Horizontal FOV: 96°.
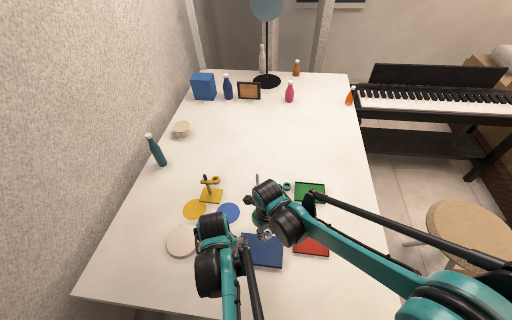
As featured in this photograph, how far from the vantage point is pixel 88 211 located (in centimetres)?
101.0

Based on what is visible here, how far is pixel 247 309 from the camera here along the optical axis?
806mm

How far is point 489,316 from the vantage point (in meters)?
0.23

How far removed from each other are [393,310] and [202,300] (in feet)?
2.19

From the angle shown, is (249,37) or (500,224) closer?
(500,224)

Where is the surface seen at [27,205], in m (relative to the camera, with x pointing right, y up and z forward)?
(-0.761, -0.151, 0.763)

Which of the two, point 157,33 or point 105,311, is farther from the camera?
point 157,33

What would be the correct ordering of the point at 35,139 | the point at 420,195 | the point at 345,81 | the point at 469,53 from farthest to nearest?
the point at 469,53 > the point at 420,195 > the point at 345,81 > the point at 35,139

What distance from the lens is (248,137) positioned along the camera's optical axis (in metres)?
1.38

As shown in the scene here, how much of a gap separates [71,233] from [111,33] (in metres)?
0.90

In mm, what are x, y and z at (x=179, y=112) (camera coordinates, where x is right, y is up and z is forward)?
(-521, 323, 1560)

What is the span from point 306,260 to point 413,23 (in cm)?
294.6

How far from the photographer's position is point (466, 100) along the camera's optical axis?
161.5 centimetres

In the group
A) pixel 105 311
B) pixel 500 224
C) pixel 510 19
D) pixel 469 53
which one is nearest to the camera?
pixel 105 311

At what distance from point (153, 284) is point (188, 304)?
0.16 metres

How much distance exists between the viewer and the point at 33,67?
2.451 ft

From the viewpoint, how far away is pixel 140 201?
1.11 meters

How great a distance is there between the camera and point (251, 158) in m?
1.27

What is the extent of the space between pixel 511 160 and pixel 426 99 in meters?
0.91

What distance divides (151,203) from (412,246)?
1734 mm

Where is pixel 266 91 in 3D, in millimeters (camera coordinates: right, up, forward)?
(77, 505, 1689)

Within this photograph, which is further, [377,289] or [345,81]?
[345,81]

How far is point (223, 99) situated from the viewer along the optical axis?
1642 mm
